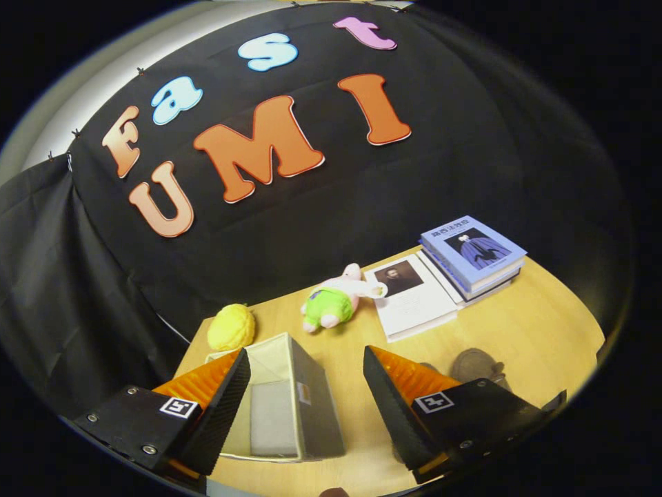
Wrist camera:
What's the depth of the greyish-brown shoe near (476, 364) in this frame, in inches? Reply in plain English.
Judging by eye, the greyish-brown shoe near (476, 364) is 9.5 inches from the camera.
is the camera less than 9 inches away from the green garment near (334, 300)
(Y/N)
N
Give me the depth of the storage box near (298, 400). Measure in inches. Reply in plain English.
In this image, the depth of the storage box near (298, 400) is roughly 8.4 inches.
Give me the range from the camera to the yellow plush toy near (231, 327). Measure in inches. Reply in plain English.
The range from the camera to the yellow plush toy near (231, 327) is 22.0 inches.
